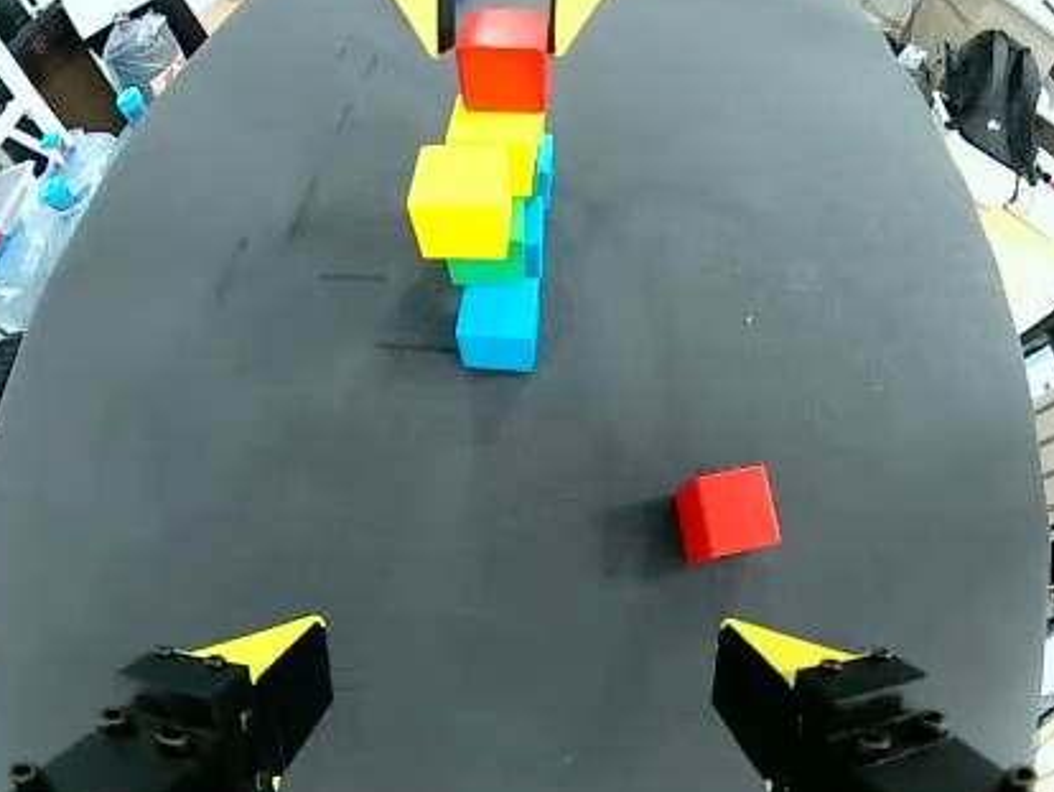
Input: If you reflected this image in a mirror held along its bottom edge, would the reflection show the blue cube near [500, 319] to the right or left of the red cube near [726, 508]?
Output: left
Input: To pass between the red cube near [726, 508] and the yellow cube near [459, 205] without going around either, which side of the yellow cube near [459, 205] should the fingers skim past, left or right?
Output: right
